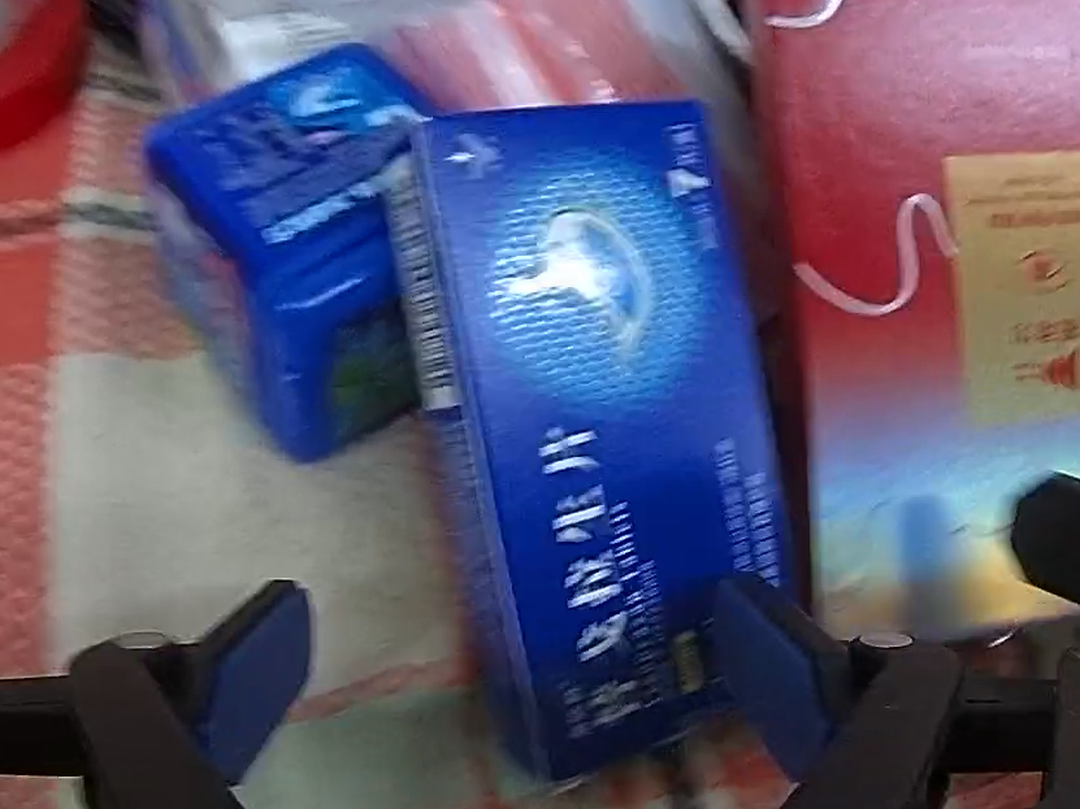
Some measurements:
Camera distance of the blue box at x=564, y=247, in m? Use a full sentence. The estimated depth of the blue box at x=564, y=247 from the camera is 0.155 metres.
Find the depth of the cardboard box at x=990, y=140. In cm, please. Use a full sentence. The cardboard box at x=990, y=140 appears at a camera distance of 16.6 centimetres.
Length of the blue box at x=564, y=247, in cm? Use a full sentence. The true length of the blue box at x=564, y=247, not its pixel size, is 10.9 centimetres.
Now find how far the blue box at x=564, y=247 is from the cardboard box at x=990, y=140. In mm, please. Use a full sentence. From the cardboard box at x=990, y=140 to the blue box at x=564, y=247 it is 86 millimetres.
